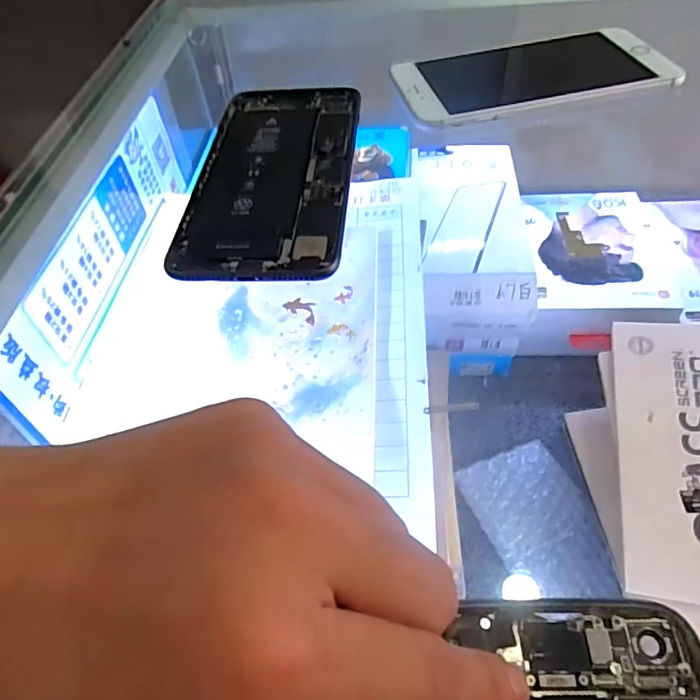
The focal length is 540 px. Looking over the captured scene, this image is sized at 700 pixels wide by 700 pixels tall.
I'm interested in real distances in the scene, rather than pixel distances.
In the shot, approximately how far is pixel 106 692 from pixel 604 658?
11.3 cm

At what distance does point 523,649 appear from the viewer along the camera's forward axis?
0.14m

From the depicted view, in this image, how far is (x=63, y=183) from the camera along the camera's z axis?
306 millimetres

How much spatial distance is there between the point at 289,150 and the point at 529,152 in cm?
44.5

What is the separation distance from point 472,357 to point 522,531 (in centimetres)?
17.2

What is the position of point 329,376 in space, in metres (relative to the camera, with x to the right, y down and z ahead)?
(-0.012, 0.016, 0.320)

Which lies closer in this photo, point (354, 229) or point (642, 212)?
point (354, 229)

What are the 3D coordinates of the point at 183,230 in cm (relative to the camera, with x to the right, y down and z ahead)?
(-7.7, -5.5, 24.8)

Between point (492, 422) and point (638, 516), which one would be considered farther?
point (492, 422)

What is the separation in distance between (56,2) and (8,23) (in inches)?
5.68

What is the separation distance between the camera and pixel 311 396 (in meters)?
0.31

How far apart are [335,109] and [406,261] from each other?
0.12m

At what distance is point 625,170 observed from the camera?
604 millimetres

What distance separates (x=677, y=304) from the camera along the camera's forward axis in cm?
47.5

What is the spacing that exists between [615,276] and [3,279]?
1.565 feet

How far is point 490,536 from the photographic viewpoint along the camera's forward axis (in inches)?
16.24

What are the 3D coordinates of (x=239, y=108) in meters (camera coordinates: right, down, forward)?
(-0.065, -0.142, 0.315)

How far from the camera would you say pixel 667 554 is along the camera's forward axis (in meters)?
0.33

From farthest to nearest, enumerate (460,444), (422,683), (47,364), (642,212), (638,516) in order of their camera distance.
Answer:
(642,212)
(460,444)
(638,516)
(47,364)
(422,683)

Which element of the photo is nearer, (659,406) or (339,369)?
(339,369)

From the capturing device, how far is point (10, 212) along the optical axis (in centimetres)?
27.9

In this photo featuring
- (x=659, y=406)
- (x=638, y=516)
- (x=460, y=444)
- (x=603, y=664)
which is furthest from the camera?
(x=460, y=444)

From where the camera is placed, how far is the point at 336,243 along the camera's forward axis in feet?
0.78
